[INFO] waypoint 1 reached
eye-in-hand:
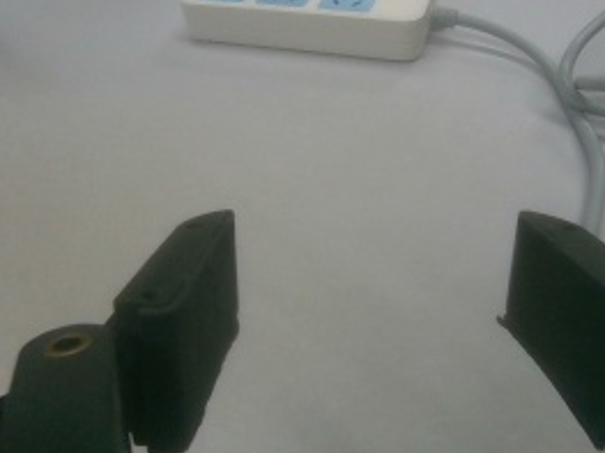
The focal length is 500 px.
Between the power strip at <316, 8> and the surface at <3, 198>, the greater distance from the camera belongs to the power strip at <316, 8>.
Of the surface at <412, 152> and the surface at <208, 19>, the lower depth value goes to the surface at <412, 152>.
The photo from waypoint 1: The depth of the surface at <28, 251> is 240 millimeters.
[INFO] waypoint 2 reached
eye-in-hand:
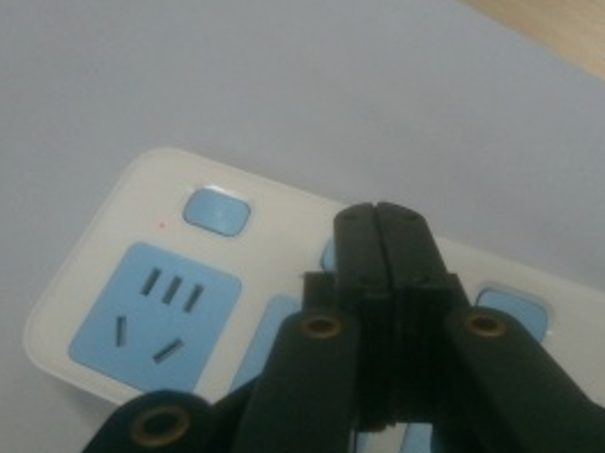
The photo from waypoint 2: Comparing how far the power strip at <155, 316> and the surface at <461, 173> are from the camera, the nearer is the power strip at <155, 316>.
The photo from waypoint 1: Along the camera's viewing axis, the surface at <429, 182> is 244 millimeters out.
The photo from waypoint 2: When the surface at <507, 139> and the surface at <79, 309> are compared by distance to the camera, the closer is the surface at <79, 309>.
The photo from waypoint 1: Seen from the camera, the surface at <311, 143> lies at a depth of 271 millimeters.
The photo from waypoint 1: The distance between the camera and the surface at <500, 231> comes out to 220 millimeters.
